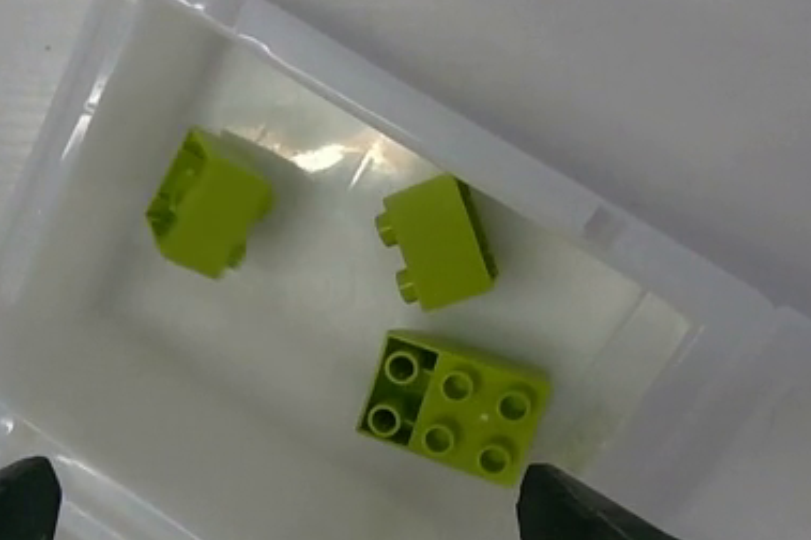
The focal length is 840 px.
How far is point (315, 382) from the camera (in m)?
0.26
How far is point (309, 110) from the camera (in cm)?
24.2
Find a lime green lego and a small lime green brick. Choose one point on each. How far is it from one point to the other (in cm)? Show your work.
Lime green lego: at (456, 403), depth: about 22.7 cm
Small lime green brick: at (429, 219), depth: about 21.0 cm
Gap across the image: about 4.7 cm
Depth gap = 22.7 - 21.0 = 1.7 cm
Total distance = sqrt(gap across the image^2 + depth gap^2) = sqrt(4.7^2 + 1.7^2) = 5.0 cm
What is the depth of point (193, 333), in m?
0.27
